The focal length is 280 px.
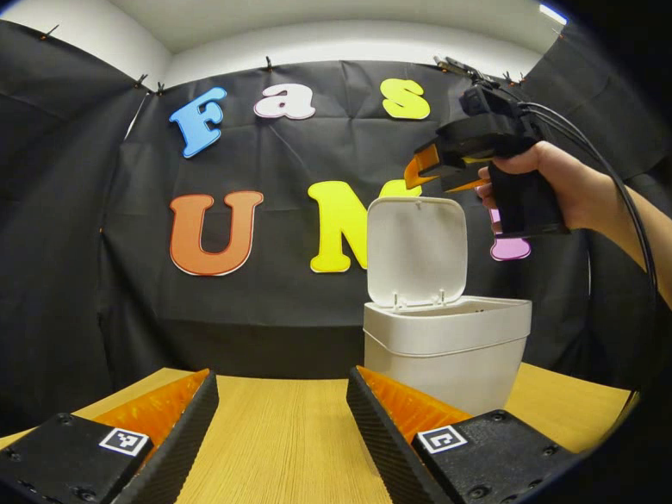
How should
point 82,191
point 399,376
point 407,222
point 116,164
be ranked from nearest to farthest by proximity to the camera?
1. point 399,376
2. point 407,222
3. point 82,191
4. point 116,164

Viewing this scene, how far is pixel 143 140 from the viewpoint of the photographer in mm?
707

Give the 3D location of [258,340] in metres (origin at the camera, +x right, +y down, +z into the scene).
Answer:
(-0.205, 0.274, 0.688)

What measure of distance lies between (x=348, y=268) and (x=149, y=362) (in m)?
0.69

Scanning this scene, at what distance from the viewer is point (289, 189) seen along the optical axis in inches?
29.96

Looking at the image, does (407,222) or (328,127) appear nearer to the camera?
(407,222)

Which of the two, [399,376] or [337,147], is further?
[337,147]

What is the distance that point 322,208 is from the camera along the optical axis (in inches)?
29.63

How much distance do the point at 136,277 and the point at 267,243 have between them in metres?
0.41

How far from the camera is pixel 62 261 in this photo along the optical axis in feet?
1.50

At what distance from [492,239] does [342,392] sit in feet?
2.14

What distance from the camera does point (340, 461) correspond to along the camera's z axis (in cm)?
29.2

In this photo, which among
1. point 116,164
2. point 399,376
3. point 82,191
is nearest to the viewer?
point 399,376

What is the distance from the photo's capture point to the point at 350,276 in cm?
73.6

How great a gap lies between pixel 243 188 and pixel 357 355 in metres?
0.63

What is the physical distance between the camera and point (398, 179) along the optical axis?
783mm

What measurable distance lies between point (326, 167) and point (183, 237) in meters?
0.48

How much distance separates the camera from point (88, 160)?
0.53m

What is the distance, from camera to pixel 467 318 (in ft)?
0.78

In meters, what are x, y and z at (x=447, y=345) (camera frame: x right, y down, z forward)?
(0.112, 0.099, 0.239)

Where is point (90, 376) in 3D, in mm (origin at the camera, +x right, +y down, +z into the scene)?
(-692, 420, 480)

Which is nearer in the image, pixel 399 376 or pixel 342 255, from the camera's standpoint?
pixel 399 376

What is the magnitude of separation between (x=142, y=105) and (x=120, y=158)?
1.005 feet
